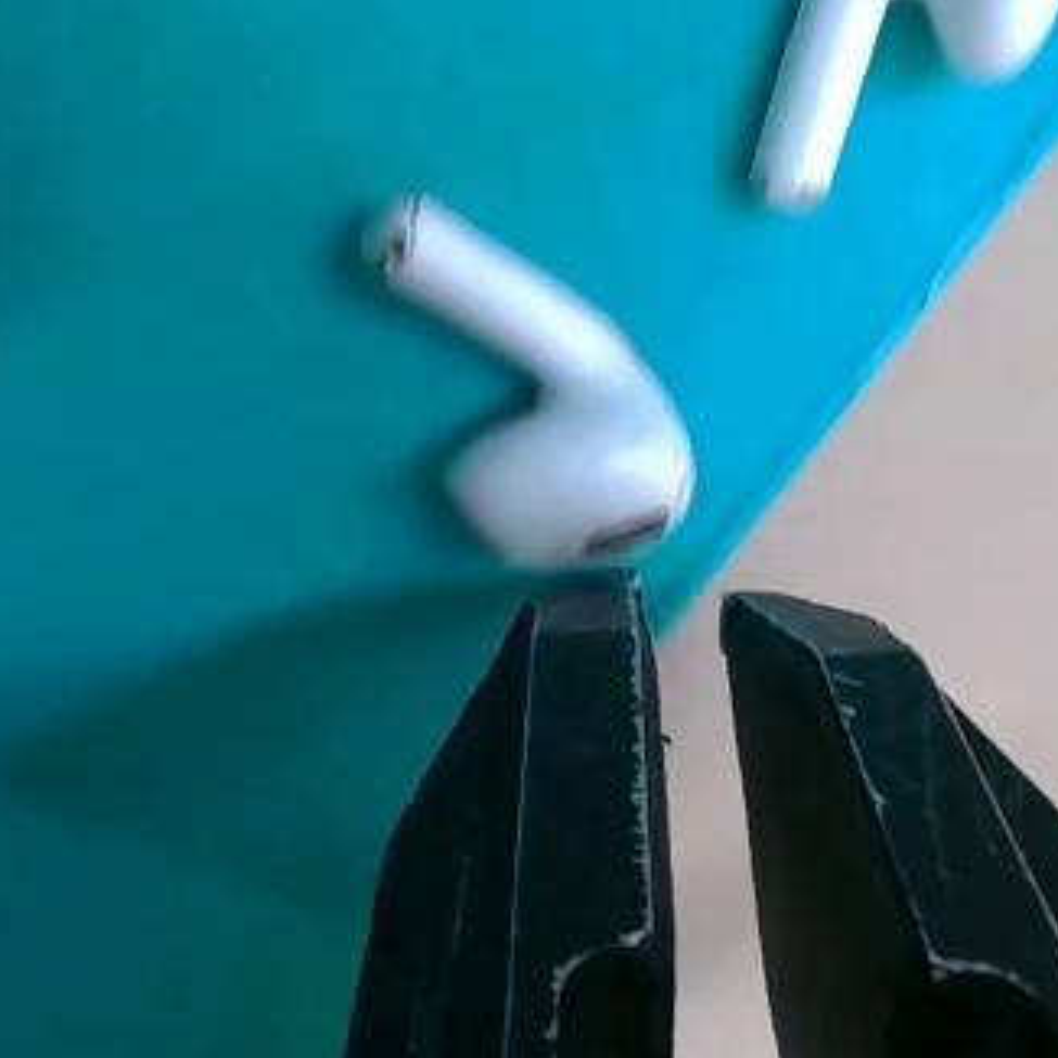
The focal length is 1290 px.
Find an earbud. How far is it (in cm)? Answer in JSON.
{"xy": [584, 480], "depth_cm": 9.0}
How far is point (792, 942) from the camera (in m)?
0.083
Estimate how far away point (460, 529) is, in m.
0.097
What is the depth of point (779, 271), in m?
0.104
